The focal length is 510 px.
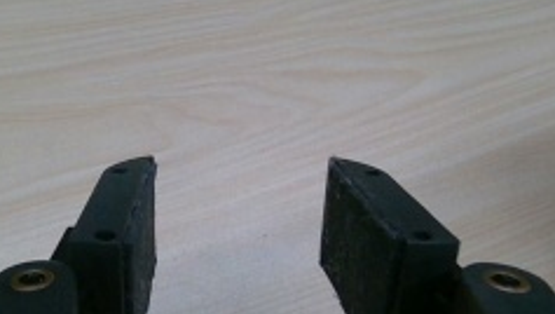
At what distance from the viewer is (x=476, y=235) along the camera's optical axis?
19.5 cm

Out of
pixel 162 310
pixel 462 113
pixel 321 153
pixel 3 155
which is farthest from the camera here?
pixel 462 113

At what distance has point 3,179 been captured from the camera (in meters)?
0.171

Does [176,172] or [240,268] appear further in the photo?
[176,172]

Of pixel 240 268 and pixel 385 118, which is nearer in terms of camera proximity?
pixel 240 268

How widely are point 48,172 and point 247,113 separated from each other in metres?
0.084

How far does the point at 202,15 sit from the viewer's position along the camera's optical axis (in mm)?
255

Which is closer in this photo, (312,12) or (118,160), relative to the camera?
(118,160)

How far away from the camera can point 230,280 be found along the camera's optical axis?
0.537 ft

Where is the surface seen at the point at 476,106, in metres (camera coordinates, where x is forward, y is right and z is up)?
(0.244, 0.088, 0.022)

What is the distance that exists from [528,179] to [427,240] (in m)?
0.158

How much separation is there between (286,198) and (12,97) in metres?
0.118

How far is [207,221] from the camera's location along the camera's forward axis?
0.177 m

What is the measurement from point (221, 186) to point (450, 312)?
11.8 cm

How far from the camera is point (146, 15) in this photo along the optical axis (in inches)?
9.74

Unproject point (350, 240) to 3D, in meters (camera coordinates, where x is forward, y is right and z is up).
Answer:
(0.100, 0.014, -0.016)

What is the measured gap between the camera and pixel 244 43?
24.6 cm

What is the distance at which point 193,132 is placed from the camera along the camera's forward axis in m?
0.203

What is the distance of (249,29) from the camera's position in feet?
0.832

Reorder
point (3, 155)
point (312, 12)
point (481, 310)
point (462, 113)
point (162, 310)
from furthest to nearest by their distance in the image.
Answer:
point (312, 12) > point (462, 113) > point (3, 155) > point (162, 310) > point (481, 310)

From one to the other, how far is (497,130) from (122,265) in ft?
0.660

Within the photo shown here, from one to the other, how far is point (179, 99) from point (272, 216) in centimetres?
6.8

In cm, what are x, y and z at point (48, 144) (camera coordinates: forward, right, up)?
(18.6, -8.8, 0.5)
